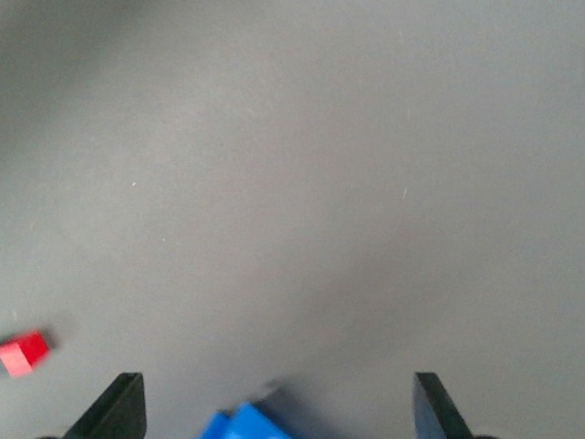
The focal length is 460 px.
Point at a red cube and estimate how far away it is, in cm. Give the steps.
Position in the image: (23, 353)
Opposite edges: (4, 363), (45, 343)
Span in the image = sqrt((45 - 4)^2 + (363 - 343)^2) = 46 px
Physical span ≈ 5.7 cm
Depth = focal length * physical span / span in the image = 460 * 5.7 / 46 = 57.0 cm
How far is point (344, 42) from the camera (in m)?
0.423
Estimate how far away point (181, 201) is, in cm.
49.8
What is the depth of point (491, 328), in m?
0.504
